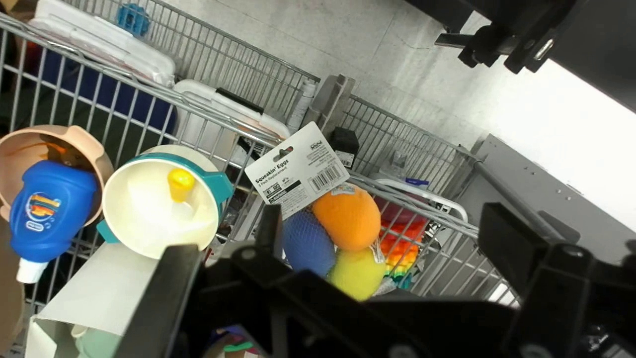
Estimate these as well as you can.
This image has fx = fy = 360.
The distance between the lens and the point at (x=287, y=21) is 103.6cm.
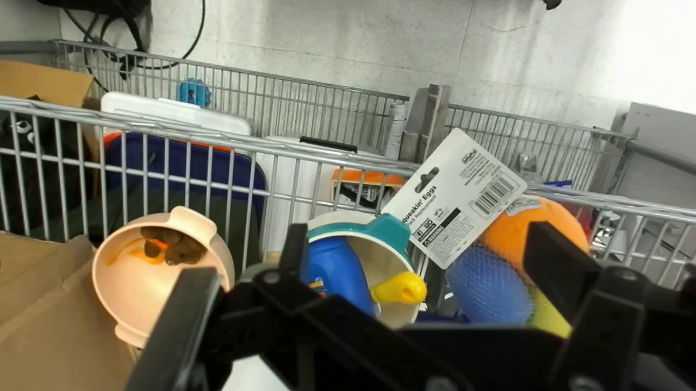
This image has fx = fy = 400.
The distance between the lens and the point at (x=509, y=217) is 32.7cm.
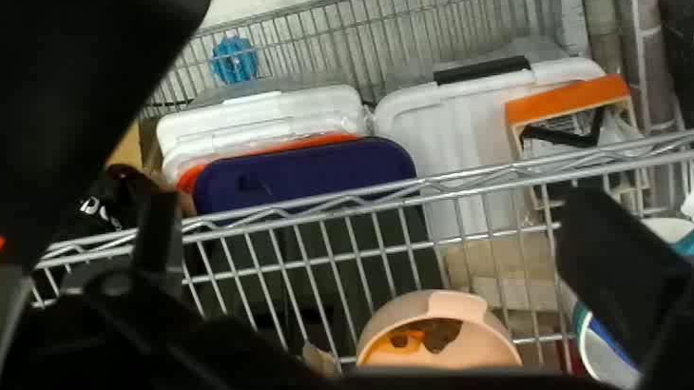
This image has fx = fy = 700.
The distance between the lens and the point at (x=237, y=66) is 119.8cm.
